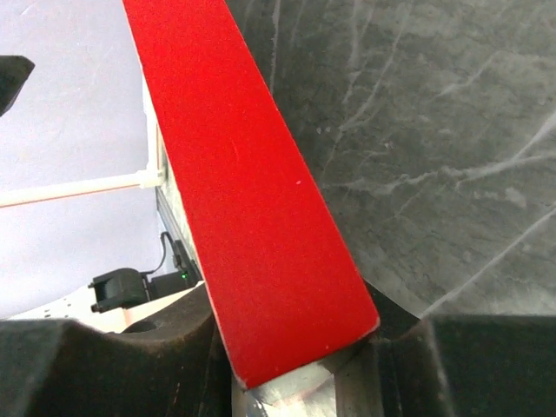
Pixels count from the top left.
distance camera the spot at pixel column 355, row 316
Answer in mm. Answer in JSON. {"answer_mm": 70}
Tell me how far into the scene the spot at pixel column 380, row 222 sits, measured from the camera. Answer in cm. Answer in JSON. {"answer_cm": 19.9}
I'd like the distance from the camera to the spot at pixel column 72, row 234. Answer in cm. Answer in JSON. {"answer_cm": 86.4}
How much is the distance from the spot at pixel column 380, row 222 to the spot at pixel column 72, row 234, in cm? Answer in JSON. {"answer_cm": 83.5}
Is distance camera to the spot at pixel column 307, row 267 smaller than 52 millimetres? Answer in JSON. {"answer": false}
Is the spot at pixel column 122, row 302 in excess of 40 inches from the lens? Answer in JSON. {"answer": false}
